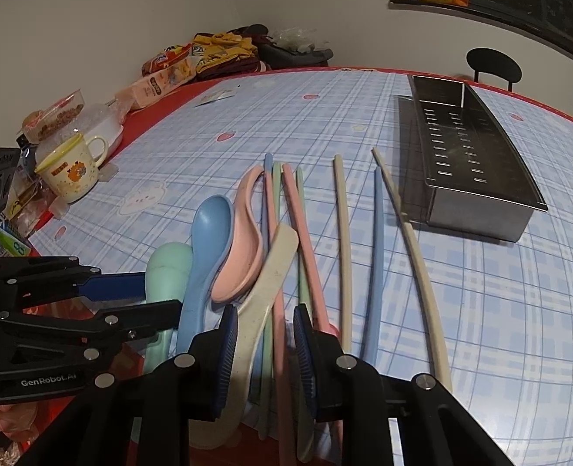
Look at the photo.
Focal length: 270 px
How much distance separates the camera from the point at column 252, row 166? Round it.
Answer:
roughly 27 centimeters
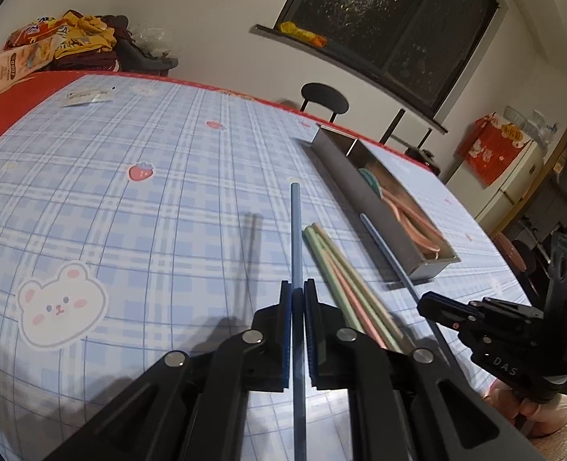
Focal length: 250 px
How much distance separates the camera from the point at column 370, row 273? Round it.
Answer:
roughly 23 centimeters
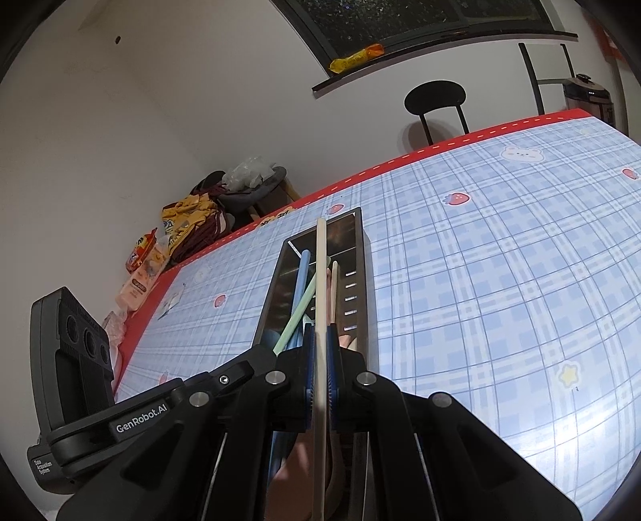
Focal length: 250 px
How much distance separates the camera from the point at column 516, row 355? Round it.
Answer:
roughly 11 centimeters
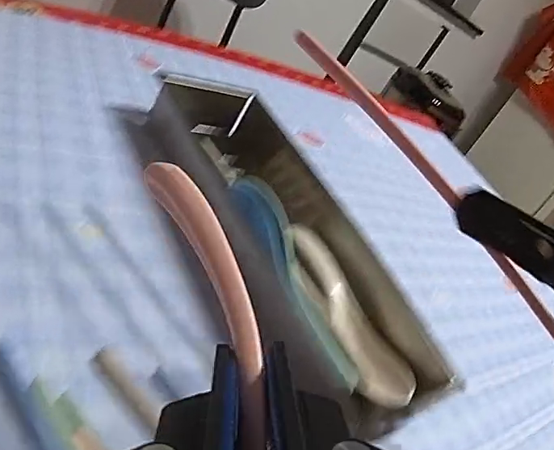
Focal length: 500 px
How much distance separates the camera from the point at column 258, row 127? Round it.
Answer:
roughly 40 centimeters
